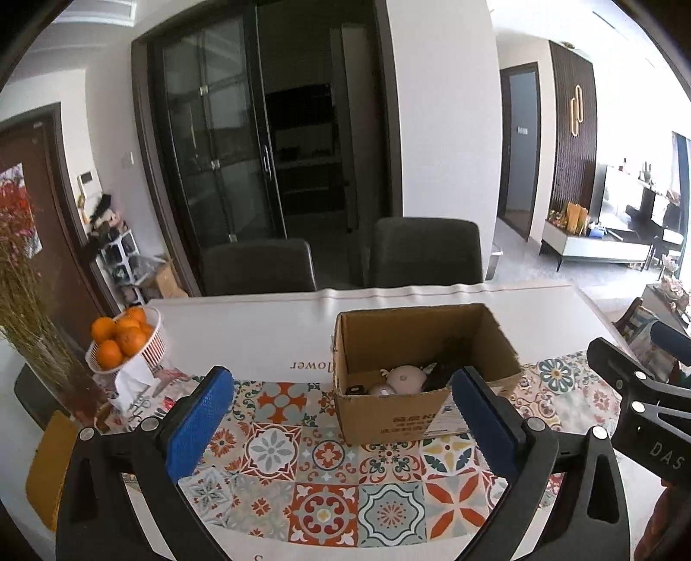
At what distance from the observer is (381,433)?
0.332 metres

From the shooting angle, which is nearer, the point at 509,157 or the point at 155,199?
the point at 155,199

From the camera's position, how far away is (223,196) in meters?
1.502

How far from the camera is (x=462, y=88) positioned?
3.179 ft

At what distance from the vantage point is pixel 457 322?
398mm

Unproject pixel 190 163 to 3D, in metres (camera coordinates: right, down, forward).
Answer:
(-0.977, -0.835, 1.350)

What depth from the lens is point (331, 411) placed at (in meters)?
0.421

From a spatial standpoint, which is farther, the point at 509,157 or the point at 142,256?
the point at 509,157

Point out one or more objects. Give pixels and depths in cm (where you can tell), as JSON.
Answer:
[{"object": "white table", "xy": [259, 328], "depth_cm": 61.5}, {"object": "vase", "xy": [80, 397]}, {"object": "open cardboard box", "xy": [389, 414], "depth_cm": 29.8}, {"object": "patterned tile mat", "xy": [328, 488], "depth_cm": 30.7}]

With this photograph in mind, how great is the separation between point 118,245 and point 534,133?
4.778 meters

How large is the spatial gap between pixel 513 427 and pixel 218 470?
0.440m

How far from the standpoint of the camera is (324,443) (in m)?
0.372

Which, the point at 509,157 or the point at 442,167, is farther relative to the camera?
the point at 509,157

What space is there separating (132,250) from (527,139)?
4.619 meters

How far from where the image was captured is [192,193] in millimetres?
1475

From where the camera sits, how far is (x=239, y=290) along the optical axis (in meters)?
0.783

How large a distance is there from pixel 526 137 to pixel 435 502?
13.491 feet

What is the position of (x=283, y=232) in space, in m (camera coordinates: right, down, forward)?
(-0.371, -0.384, 1.624)
